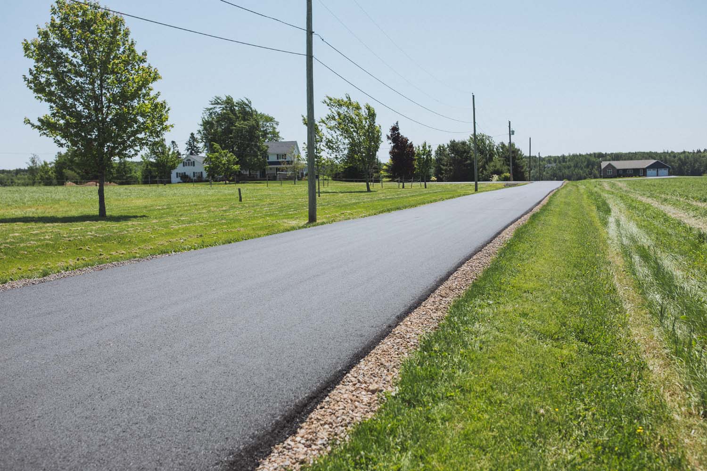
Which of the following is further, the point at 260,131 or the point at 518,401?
the point at 260,131

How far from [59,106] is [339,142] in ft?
92.3

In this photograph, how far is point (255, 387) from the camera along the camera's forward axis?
11.5ft

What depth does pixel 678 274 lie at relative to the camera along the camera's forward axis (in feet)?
22.7

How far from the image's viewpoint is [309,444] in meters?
2.85

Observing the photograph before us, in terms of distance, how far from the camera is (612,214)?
17.2m

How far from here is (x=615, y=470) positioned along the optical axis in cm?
251

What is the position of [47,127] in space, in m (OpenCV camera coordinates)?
(-13.01, -4.60, 17.42)

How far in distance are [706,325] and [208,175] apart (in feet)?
240

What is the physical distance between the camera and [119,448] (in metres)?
2.73

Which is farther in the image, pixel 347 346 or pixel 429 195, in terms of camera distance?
pixel 429 195

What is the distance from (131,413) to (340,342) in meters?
2.07

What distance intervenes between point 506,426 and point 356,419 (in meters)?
1.09

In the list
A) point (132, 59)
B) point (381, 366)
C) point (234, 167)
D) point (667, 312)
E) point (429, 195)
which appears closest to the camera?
point (381, 366)

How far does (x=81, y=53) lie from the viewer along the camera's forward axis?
1769 cm

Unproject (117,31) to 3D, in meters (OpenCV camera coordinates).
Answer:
(-10.56, -9.14, 18.31)

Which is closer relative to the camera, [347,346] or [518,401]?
[518,401]

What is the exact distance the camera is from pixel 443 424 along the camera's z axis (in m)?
2.99

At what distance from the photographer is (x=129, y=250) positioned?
1036 centimetres

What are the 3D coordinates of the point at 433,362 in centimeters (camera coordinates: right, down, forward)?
(78, 124, 399)

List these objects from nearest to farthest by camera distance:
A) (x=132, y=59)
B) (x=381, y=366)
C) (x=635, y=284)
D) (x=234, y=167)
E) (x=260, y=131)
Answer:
(x=381, y=366) < (x=635, y=284) < (x=132, y=59) < (x=234, y=167) < (x=260, y=131)

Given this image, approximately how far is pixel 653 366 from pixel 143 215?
2035cm

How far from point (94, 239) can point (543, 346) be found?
1202cm
